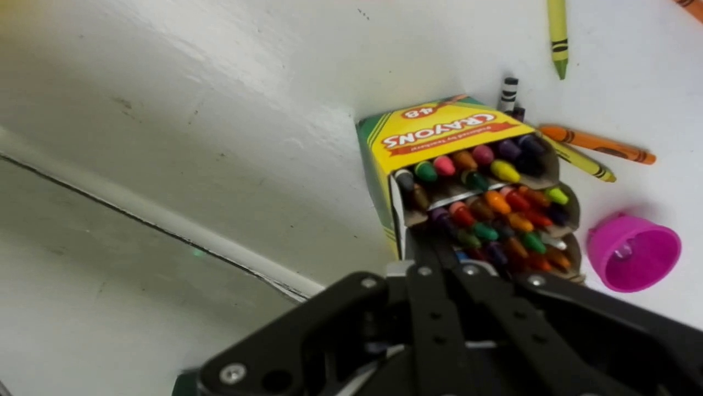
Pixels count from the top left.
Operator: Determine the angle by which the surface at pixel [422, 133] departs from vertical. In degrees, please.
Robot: 2
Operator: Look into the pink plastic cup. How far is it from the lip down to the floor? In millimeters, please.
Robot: 25
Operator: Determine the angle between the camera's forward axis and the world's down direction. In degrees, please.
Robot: 27
